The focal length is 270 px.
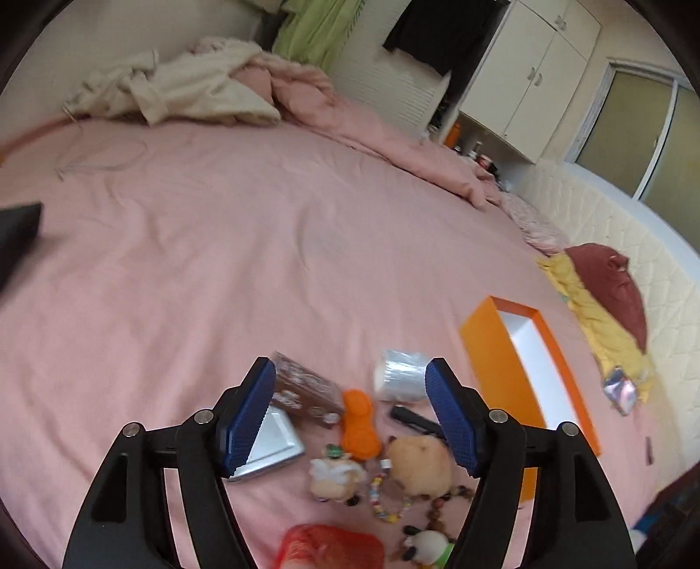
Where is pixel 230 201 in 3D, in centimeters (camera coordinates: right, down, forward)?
(-17.2, -13.5, 34.9)

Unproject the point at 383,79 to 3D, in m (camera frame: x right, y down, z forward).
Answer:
(0.202, -1.215, 1.164)

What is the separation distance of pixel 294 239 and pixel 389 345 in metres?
0.182

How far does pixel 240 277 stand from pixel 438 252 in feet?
1.223

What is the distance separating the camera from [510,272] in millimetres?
596

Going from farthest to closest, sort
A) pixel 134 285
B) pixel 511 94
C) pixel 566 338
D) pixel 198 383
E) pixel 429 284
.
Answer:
1. pixel 511 94
2. pixel 566 338
3. pixel 429 284
4. pixel 134 285
5. pixel 198 383

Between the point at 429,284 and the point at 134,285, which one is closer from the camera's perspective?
the point at 134,285

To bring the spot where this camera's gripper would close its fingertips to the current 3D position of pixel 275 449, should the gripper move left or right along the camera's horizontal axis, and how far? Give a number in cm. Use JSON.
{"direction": "left", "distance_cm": 4.5}

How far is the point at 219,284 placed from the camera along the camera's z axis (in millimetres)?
239

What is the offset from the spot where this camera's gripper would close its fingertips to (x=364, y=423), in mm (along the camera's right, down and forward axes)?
(12, 64, 56)

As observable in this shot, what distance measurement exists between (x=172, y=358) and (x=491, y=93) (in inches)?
72.23

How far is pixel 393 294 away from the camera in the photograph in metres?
0.342

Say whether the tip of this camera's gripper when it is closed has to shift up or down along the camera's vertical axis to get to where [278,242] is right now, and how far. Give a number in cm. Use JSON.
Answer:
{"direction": "up", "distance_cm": 9.8}

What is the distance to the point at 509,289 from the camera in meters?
0.514

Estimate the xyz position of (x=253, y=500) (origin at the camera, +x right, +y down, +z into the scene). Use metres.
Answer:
(-0.061, 0.133, 0.127)

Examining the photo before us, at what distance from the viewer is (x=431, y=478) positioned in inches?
6.07

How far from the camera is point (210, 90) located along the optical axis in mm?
511

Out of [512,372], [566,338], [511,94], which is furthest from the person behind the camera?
[511,94]

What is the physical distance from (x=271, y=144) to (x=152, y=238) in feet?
1.653

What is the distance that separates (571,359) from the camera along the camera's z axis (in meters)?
0.422

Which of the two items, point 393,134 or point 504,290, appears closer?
point 504,290

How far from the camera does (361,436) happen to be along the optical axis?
0.177 m

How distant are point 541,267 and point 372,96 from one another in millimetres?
1260

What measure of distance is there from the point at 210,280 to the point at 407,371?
0.658 ft

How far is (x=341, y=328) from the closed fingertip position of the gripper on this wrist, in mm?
136

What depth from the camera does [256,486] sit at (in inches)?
5.32
